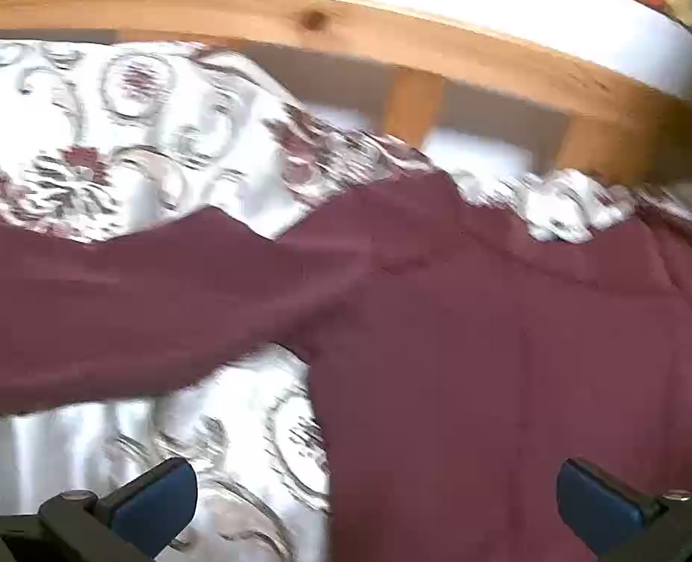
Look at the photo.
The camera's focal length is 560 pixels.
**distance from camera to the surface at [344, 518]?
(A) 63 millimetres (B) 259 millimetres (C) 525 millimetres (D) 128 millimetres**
(B)

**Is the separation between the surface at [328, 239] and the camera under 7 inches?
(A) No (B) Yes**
(A)

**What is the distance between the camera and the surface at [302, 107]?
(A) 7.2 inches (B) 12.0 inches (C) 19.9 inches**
(C)

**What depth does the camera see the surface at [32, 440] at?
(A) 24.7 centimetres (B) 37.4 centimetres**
(A)

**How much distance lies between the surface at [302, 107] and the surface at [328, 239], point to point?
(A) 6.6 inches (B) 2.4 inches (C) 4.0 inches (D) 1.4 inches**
(A)

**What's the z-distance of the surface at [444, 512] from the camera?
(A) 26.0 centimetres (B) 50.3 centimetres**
(A)

